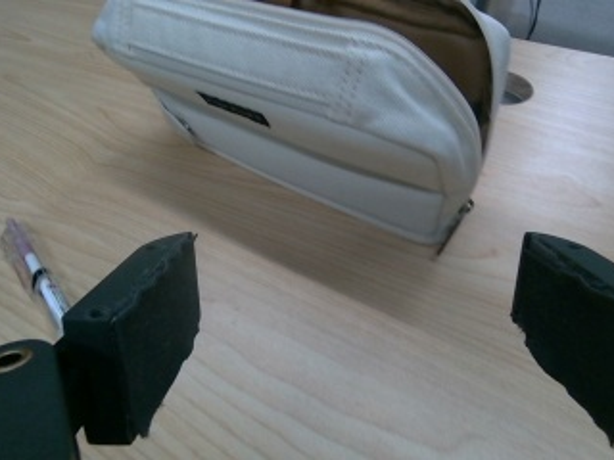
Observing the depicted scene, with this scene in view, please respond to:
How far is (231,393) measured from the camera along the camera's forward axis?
0.18m

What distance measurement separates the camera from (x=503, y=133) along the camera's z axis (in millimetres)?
283

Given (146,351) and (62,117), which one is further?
(62,117)

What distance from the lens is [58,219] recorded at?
0.26m

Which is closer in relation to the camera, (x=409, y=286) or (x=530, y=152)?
(x=409, y=286)

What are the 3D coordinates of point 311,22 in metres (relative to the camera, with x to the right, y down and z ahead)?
(0.002, -0.090, 0.180)

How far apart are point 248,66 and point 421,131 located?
0.09m

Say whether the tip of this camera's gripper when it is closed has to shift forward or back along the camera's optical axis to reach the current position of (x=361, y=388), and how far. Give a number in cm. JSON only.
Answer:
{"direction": "forward", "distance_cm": 6.9}

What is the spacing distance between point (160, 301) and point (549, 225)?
22.5 cm

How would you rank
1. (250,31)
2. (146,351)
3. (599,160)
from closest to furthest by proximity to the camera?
1. (146,351)
2. (250,31)
3. (599,160)

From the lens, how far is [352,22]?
0.17 m

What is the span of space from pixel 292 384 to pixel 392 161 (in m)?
0.11

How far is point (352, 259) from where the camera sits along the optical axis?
22.4 cm

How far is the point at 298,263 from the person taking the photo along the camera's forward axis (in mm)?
224

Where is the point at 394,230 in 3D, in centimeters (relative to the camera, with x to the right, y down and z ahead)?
(4.9, 0.1, 23.2)

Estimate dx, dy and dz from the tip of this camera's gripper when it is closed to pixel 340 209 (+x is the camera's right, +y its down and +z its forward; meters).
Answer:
(0.007, -0.018, 0.133)

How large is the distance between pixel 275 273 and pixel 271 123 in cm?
7.7

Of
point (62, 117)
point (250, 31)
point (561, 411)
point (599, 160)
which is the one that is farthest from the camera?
point (62, 117)

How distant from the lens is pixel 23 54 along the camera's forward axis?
39.5 centimetres

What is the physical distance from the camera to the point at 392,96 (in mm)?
169

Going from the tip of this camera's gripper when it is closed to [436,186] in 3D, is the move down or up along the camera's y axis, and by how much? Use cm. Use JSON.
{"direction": "up", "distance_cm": 2.6}

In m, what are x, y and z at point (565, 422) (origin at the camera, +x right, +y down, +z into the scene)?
(0.105, 0.079, 0.166)

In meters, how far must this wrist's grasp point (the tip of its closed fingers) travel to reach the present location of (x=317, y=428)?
0.10

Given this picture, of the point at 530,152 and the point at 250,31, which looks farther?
the point at 530,152

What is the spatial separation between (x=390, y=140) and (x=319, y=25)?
0.192 ft

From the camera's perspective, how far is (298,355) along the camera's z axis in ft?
0.63

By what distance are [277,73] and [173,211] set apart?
0.11 meters
